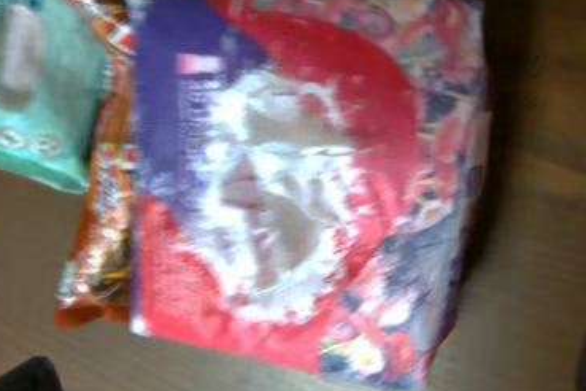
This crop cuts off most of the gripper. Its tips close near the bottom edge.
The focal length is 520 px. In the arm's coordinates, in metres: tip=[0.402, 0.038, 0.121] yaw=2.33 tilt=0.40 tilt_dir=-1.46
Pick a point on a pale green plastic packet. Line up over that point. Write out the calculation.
Pale green plastic packet: pixel (10, 112)
Where the gripper would land: (378, 269)
Gap right in the image ≈ -0.161 m
Gap up in the image ≈ 0.047 m
Image right, in the arm's axes = (cos(yaw), sin(yaw)) = (cos(2.33), sin(2.33)) = (-0.688, 0.725)
Image up, in the arm's axes = (-sin(yaw), cos(yaw)) = (-0.725, -0.688)
Move = gap right * image right + gap up * image up = -0.161 * (-0.688, 0.725) + 0.047 * (-0.725, -0.688) = (0.077, -0.149) m
Target = tip + move = (0.402, 0.038) + (0.077, -0.149) = (0.479, -0.111) m
Length of the move = sqrt(0.077^2 + (-0.149)^2) = 0.168 m
Lined up before the move (within 0.02 m)? 0.168 >= 0.02, so no
